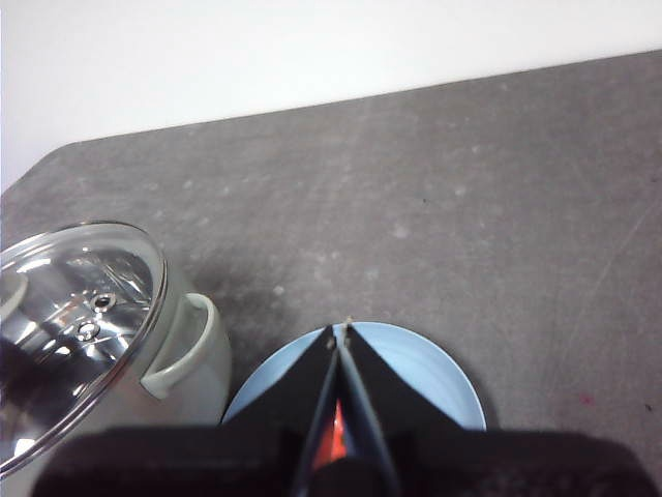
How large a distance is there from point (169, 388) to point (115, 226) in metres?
0.172

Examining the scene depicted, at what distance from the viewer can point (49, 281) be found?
0.421 metres

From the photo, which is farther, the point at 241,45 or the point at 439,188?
the point at 241,45

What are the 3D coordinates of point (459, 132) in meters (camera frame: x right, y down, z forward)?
(0.158, -0.151, 0.611)

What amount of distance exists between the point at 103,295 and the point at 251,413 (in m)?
0.409

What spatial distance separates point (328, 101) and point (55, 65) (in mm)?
501

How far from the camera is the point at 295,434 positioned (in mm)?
68

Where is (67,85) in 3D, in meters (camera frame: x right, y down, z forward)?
(-0.502, -0.299, 0.866)

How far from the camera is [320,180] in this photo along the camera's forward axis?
24.35 inches

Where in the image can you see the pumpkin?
[332, 439]

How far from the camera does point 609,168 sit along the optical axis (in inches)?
19.17

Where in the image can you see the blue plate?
[434,378]

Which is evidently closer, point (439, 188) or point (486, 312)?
point (486, 312)

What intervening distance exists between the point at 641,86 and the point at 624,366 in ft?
1.320

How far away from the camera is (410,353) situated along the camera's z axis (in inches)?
14.94

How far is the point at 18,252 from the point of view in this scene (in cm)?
40.8

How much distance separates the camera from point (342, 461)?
0.272 feet

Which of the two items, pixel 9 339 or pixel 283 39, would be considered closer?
pixel 9 339

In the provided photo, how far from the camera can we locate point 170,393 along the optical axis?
12.01 inches
